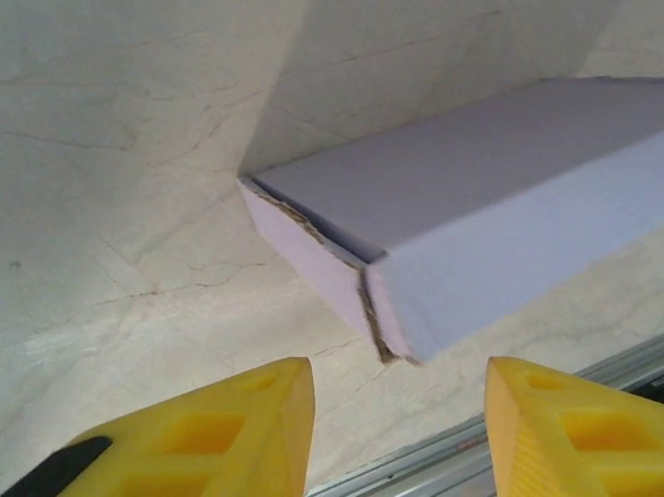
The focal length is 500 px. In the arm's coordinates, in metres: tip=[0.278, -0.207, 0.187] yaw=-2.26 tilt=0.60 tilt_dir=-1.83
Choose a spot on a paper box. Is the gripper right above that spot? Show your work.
Paper box: at (429, 226)
Spot straight below the gripper: (209, 207)
Error right in the image: about 0.031 m
Error up in the image: about 0.017 m (measured in the arm's xy plane; from this camera angle, the point appears below the landing spot)
Image right, in the arm's axes = (cos(yaw), sin(yaw)) = (cos(-2.26), sin(-2.26)) = (-0.636, -0.772)
Image up, in the arm's axes = (-sin(yaw), cos(yaw)) = (0.772, -0.636)
Move = error right * image right + error up * image up = 0.031 * (-0.636, -0.772) + 0.017 * (0.772, -0.636) = (-0.007, -0.035) m
Target = tip + move = (0.278, -0.207) + (-0.007, -0.035) = (0.271, -0.242) m
Length of the move = sqrt((-0.007)^2 + (-0.035)^2) = 0.036 m
Lined up (within 0.02 m)? 0.036 >= 0.02, so no
